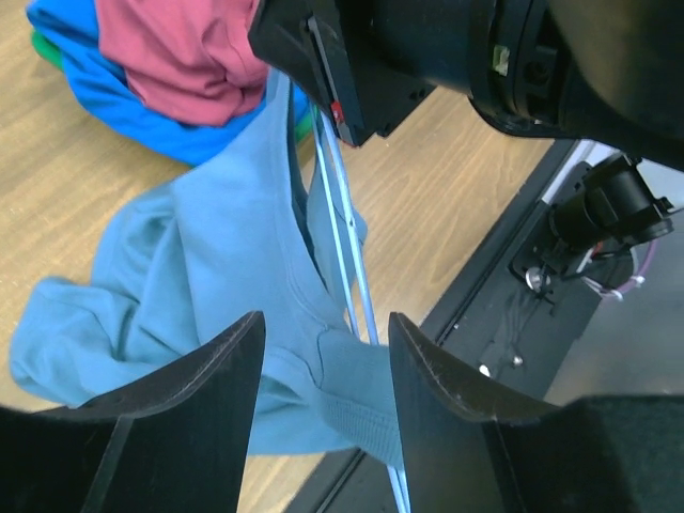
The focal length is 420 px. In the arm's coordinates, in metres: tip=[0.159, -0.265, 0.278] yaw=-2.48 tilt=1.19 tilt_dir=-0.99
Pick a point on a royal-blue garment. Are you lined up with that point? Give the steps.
Royal-blue garment: pixel (67, 21)
Where the gripper would land if lowered straight down: (279, 364)
Offset right in the image: about -0.197 m
Offset up in the image: about 0.271 m
Image right, in the arm's axes = (cos(yaw), sin(yaw)) = (cos(-2.48), sin(-2.48)) = (-0.789, -0.614)
Image up, in the arm's axes = (-sin(yaw), cos(yaw)) = (0.614, -0.789)
Move = offset right * image right + offset up * image up = -0.197 * (-0.789, -0.614) + 0.271 * (0.614, -0.789) = (0.322, -0.093) m
New position = tip + move = (0.159, -0.265) + (0.322, -0.093) = (0.481, -0.358) m
Distance to move = sqrt(0.322^2 + (-0.093)^2) = 0.335 m
Lined up (within 0.02 m)? 0.335 >= 0.02, so no
